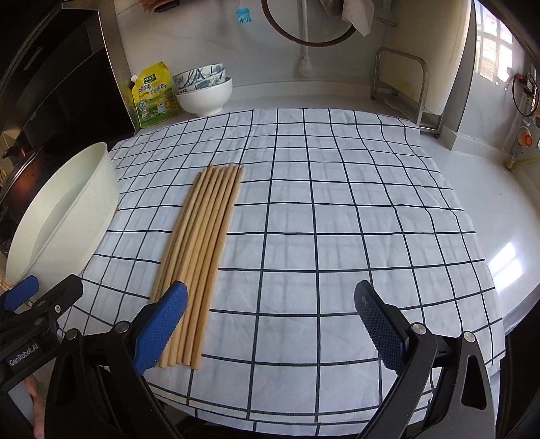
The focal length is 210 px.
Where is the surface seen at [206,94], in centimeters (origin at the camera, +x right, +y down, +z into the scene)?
(-13.2, -27.9, 34.5)

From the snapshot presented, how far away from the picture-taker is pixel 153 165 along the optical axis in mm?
302

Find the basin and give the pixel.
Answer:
(68, 216)

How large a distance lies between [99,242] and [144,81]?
1.537 ft

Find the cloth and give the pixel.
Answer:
[337,202]

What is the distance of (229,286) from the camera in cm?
16.7

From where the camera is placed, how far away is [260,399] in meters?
0.109

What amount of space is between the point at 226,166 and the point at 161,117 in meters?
0.368

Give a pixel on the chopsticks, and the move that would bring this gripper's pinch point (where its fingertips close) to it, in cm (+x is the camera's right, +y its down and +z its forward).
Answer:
[202,243], offset (-6.7, -2.4, 6.1)

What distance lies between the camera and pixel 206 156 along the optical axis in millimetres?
292

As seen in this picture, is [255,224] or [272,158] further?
[272,158]

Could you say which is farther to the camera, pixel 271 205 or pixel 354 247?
pixel 271 205

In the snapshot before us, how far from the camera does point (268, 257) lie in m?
0.181

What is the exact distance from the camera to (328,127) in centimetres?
31.4

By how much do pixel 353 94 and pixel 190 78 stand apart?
0.410m

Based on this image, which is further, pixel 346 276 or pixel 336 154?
pixel 336 154

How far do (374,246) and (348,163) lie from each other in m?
0.129

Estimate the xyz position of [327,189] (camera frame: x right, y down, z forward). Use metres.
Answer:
(0.063, -0.046, 0.225)

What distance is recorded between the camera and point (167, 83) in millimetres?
390

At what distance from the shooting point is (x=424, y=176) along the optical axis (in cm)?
22.9
